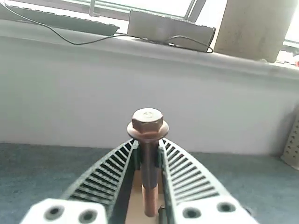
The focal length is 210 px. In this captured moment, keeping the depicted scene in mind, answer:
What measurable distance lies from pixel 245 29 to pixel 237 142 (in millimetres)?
323

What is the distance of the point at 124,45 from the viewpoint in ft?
1.462

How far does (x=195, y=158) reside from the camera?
0.577 meters

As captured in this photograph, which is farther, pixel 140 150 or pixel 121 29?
pixel 121 29

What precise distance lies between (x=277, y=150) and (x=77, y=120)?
2.030 feet

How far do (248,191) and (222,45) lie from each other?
37.9cm

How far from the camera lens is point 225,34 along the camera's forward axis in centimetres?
57.6

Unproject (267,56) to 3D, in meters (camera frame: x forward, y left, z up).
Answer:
(0.626, -0.348, 0.166)

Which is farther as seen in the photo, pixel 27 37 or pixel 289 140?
pixel 289 140

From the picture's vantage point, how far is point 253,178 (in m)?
0.533

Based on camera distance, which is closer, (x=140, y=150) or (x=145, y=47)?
(x=140, y=150)

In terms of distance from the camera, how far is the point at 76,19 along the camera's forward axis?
15.66 inches

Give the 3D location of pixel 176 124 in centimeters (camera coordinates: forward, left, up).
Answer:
(56.2, -7.1, -3.2)

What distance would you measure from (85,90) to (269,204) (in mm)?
468

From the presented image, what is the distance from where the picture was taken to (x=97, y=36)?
0.417 meters

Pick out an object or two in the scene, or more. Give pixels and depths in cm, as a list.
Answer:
- copper bolt (148,154): 12.5 cm

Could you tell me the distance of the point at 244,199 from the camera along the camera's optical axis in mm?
449

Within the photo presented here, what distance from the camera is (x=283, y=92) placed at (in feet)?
1.982
